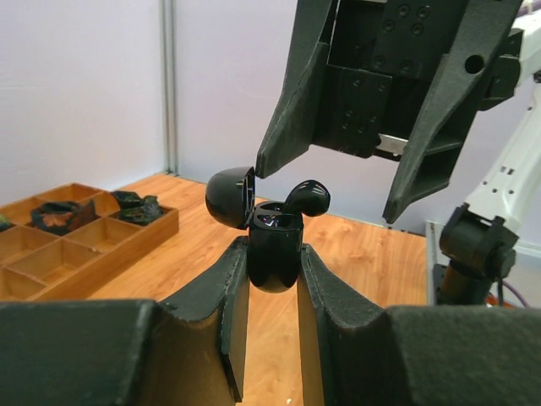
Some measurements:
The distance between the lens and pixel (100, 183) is 0.787 meters.
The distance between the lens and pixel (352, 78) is 0.192 meters.
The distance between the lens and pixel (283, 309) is 0.074 meters.
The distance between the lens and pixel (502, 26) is 0.140 meters.
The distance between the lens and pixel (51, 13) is 0.594 meters.
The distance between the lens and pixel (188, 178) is 1.014 meters.
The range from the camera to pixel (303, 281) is 0.095 meters.
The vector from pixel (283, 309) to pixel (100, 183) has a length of 0.832 meters.
